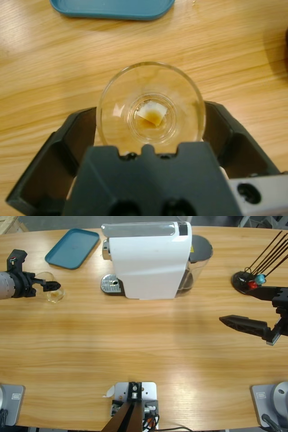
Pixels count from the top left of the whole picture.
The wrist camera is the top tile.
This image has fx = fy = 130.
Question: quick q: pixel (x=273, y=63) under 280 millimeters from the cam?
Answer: yes

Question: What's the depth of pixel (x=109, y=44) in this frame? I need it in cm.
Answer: 17.7 centimeters

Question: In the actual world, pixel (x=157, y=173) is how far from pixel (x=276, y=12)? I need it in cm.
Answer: 25.7 centimeters

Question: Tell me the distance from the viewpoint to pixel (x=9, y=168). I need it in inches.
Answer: 7.1 inches

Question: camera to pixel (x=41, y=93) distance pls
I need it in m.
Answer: 0.181 meters

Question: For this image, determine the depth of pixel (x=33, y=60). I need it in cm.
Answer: 18.4 centimeters

